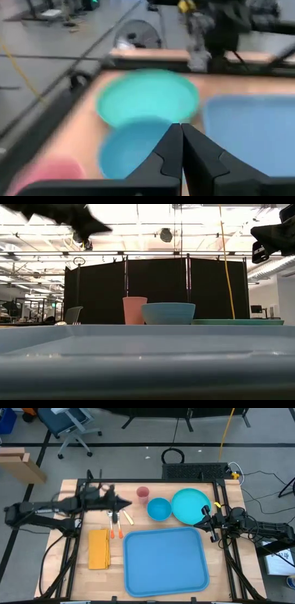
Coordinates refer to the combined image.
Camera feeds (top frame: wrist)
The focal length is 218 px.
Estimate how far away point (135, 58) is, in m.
0.732
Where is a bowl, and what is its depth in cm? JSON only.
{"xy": [126, 150], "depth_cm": 38.1}
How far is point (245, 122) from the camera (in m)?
0.477
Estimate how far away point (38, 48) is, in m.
3.132
